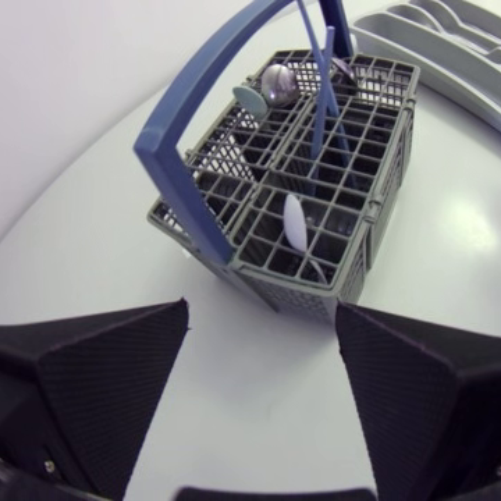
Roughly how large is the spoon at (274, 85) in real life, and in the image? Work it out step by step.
True size ≈ 2.8 cm
Endpoints: (260, 85), (297, 85)
Size in pixels = 297 − 260 = 37 px
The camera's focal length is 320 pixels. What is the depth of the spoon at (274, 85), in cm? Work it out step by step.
Depth = focal length × true size ÷ size in pixels = 320 × 2.8 ÷ 37 = 24.2 cm
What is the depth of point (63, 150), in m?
0.509
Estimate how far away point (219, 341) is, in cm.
28.1
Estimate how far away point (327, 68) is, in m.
0.193
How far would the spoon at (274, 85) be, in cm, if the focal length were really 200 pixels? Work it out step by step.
Depth = focal length × true size ÷ size in pixels = 200 × 2.8 ÷ 37 = 15.1 cm
